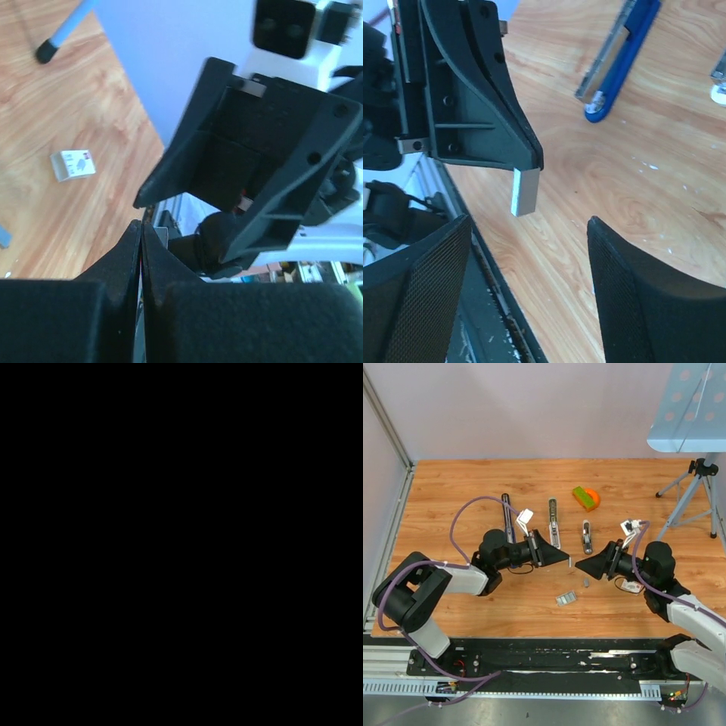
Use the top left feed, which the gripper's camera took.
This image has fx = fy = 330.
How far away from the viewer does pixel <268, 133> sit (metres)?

0.232

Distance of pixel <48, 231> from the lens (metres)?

0.308

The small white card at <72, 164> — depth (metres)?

0.352

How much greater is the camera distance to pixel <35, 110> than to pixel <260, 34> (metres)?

0.110

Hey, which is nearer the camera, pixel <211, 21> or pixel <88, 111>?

pixel <88, 111>

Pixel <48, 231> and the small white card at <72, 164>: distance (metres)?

0.082

